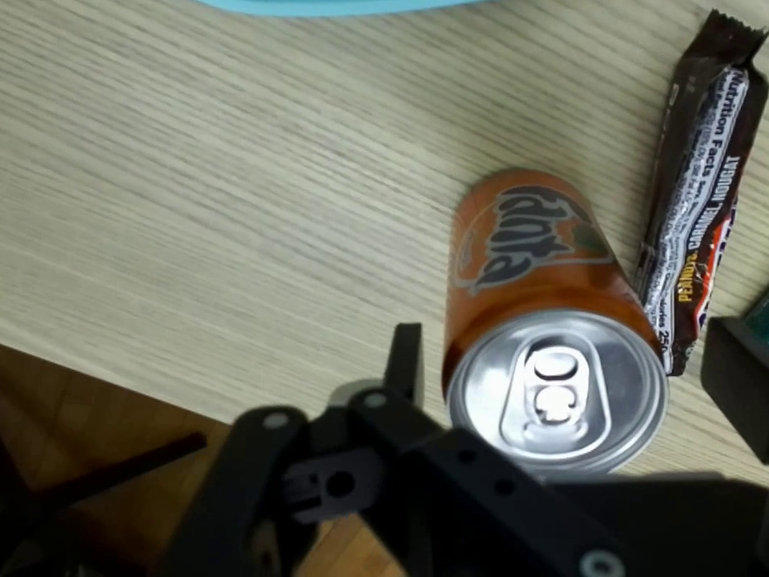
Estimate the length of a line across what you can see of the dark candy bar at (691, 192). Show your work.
True size ≈ 2.9 cm
Opposite edges: (652, 182), (736, 204)
Size in pixels = √((736 − 652)² + (204 − 182)²) = 87 px
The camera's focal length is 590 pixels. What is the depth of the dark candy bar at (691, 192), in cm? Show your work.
Depth = focal length × true size ÷ size in pixels = 590 × 2.9 ÷ 87 = 19.7 cm
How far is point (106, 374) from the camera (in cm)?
27.4
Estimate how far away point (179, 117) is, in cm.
21.7
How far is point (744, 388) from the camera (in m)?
0.141
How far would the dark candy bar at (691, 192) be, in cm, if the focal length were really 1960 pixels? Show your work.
Depth = focal length × true size ÷ size in pixels = 1960 × 2.9 ÷ 87 = 65.3 cm
